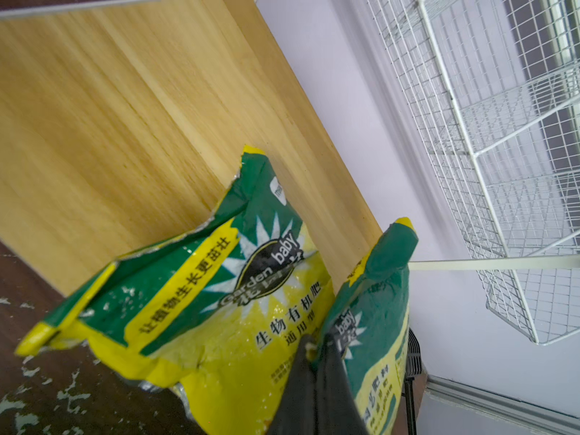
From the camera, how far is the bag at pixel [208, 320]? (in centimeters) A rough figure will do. 10 centimeters
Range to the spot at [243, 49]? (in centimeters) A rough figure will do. 18 centimeters
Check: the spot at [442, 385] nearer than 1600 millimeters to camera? yes
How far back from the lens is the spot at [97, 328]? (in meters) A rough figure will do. 0.08 meters
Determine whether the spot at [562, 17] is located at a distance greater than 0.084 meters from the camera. yes
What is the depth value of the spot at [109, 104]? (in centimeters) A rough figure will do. 13 centimeters
